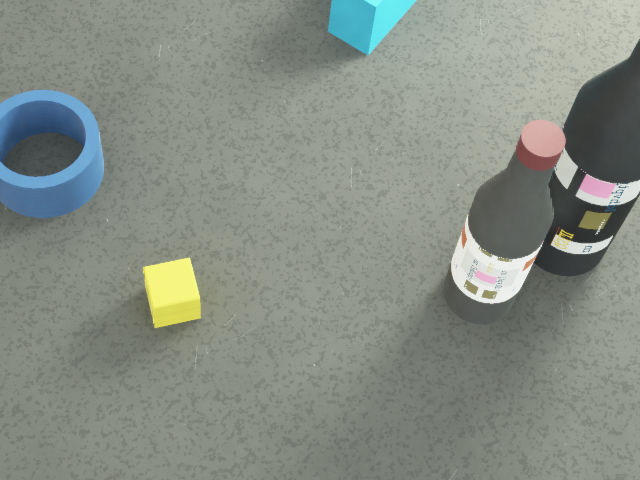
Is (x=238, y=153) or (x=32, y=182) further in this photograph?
(x=238, y=153)

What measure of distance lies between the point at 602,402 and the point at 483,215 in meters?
0.21

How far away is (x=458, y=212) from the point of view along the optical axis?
3.399ft

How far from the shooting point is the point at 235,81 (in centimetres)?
108.7

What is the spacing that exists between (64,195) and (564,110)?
1.506ft

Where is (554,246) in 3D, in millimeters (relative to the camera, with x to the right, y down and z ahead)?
(193, 5, 979)

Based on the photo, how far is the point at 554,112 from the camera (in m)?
1.10

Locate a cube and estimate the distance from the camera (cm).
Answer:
(172, 292), 93.7 cm

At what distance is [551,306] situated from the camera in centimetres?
99.8

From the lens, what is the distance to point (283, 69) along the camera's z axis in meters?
1.10

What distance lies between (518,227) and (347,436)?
21.6cm

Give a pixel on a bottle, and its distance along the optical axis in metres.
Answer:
(505, 229), 0.858 metres

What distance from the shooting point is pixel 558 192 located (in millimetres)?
927

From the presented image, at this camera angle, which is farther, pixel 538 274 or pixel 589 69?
pixel 589 69

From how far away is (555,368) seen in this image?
97.0 cm

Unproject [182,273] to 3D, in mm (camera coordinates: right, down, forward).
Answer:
(-109, 27, 945)

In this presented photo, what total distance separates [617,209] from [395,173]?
0.21 m

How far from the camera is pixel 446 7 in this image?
1147mm

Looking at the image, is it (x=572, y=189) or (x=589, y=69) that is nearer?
(x=572, y=189)
